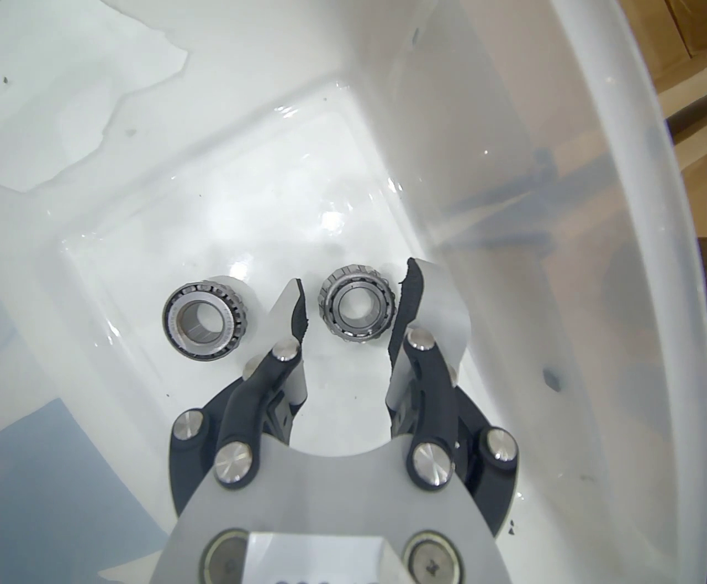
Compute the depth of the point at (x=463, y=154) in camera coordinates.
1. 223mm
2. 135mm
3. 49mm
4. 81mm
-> 4. 81mm
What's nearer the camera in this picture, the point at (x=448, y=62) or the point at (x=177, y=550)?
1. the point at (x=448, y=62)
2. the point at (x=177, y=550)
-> 2. the point at (x=177, y=550)
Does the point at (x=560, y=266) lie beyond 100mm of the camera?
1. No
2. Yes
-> 1. No
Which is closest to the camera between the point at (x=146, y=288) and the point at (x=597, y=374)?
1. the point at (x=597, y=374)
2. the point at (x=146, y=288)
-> 1. the point at (x=597, y=374)
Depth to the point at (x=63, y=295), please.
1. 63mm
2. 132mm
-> 2. 132mm
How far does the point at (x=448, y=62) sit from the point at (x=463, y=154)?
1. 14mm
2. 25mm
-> 2. 25mm
